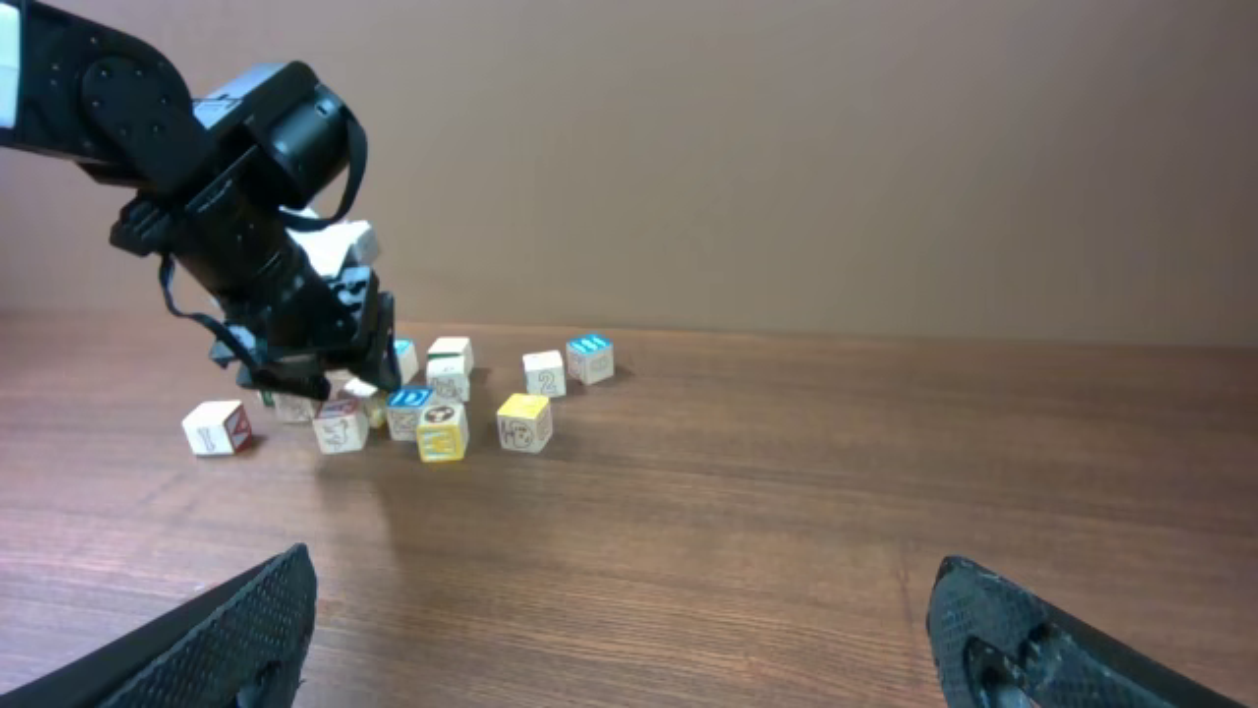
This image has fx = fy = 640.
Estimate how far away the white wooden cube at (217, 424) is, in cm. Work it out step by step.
Real size ≈ 3.9 cm
Edge pixels: (217, 402), (217, 455)
Size in pixels = 455 - 402 = 53 px
Distance from the camera = focal length * real size / size in pixels = 640 * 3.9 / 53 = 47.1 cm
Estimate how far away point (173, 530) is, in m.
0.397
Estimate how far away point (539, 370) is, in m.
0.512
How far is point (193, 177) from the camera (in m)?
0.313
